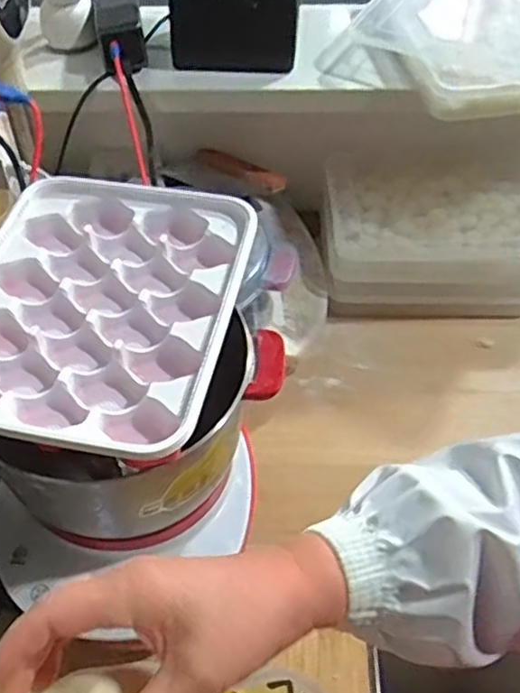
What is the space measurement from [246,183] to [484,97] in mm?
310

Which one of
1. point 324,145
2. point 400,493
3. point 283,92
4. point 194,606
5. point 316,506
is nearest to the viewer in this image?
point 194,606

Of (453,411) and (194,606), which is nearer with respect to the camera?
(194,606)

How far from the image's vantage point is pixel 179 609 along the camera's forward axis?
27.9 cm

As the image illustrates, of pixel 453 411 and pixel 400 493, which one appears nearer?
pixel 400 493

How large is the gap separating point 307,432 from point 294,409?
0.125 ft

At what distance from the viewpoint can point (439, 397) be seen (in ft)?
2.894

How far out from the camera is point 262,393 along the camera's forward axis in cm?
52.8

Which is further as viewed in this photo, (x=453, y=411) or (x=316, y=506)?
(x=453, y=411)

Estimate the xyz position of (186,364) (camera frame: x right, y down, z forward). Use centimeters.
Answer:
(-5.8, 1.6, 51.8)

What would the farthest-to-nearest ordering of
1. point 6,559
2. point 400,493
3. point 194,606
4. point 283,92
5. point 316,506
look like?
1. point 283,92
2. point 316,506
3. point 6,559
4. point 400,493
5. point 194,606

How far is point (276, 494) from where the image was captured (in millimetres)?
759

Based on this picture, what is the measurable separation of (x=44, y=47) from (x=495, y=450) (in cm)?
77.4

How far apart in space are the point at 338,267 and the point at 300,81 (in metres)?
0.226

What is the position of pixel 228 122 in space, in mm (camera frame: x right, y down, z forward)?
(-44, -293, 933)

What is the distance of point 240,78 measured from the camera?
0.859m

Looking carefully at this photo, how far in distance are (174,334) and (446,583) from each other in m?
0.287

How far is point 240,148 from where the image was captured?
1.001m

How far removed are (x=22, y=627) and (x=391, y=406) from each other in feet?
2.135

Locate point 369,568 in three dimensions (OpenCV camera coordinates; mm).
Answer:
(52, 107, 314)

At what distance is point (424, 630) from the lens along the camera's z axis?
315 mm

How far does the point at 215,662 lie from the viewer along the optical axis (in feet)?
0.896

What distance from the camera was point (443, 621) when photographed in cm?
31.1
